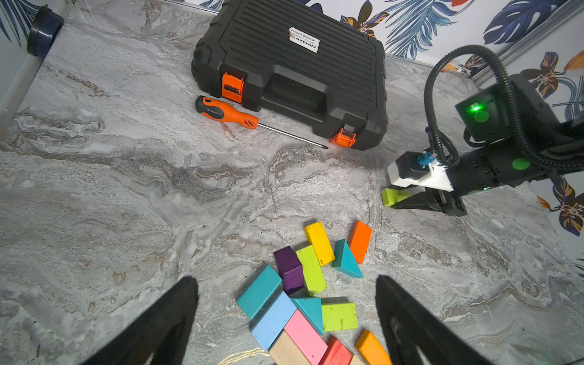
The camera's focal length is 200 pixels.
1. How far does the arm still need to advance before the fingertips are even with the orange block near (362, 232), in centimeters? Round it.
21
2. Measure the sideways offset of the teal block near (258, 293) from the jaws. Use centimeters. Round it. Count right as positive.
-4
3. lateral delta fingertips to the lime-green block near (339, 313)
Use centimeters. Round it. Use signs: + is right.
8
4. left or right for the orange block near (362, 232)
right
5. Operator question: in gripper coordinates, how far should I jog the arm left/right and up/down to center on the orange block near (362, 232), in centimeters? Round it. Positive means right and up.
[13, -16]
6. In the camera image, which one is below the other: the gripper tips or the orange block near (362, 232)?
The gripper tips
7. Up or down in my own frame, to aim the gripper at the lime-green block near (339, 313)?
down
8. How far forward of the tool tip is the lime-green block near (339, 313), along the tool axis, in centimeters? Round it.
11
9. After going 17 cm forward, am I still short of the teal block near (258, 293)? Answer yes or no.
No
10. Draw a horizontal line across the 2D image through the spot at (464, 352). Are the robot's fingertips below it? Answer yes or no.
No
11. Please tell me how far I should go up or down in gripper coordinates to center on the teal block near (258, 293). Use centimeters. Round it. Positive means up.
-17
